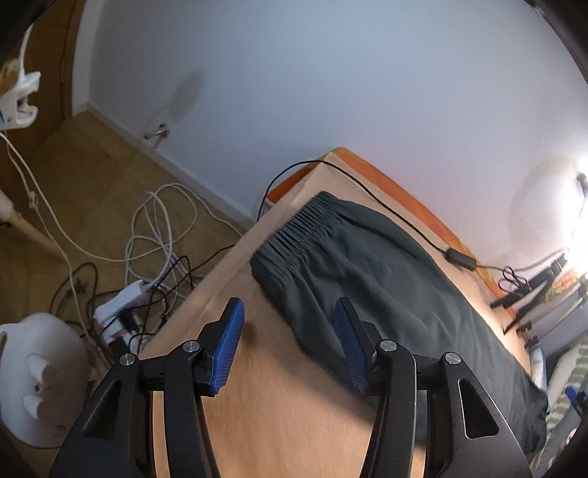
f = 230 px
In camera coordinates, the adapter at column 459, row 255 has a depth of 11.5 inches.
In the real scene, point column 202, row 227 and the power strip at column 121, row 305 are separated by 12.1 inches, point to point.
Of the power strip at column 121, row 305 and point column 202, row 227, the more distant from the viewpoint is point column 202, row 227.
From the camera's viewpoint, the farther of the gathered elastic waistband at column 305, row 227 and point column 422, row 84 is point column 422, row 84.
Of point column 323, row 243 and point column 212, row 211, the more distant from the viewpoint is point column 212, row 211.
The estimated depth of point column 228, row 211 from the camera is 23.9 inches.
Relative to the camera, point column 411, row 418 sits at a depth of 1.6 inches.
The distance separating the adapter at column 459, row 255 and point column 313, row 377 is roughly 12.5 inches.
